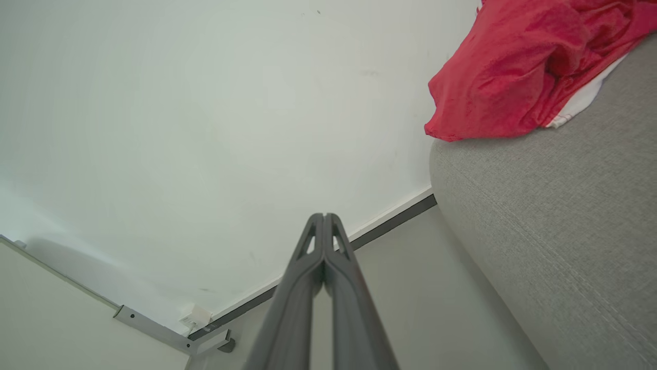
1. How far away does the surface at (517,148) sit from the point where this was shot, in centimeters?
About 26 cm
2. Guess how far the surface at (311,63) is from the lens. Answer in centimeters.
About 56 cm
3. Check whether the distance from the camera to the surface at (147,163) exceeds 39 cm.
Yes
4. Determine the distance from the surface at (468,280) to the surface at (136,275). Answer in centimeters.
About 109 cm
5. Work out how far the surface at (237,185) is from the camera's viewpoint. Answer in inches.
About 29 in
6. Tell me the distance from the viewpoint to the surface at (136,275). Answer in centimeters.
About 92 cm
